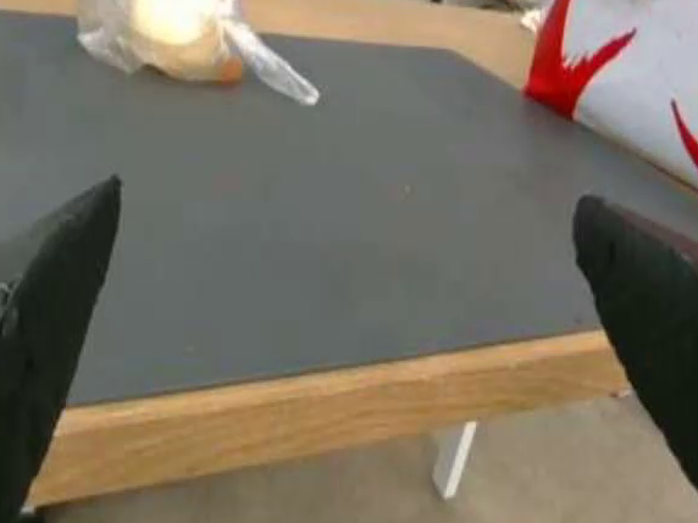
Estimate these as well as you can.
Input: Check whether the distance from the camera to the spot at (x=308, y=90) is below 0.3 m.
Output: no
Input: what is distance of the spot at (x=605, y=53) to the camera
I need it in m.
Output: About 0.493 m from the camera.
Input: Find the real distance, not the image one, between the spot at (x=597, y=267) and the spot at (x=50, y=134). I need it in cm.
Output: Close to 29.7 cm.
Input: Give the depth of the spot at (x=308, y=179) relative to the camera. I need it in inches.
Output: The camera is 13.7 in from the spot at (x=308, y=179).
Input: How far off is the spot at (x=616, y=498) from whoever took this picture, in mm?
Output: Its depth is about 1463 mm.
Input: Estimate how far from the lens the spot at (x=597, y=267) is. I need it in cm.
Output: I'd say 13.0 cm.
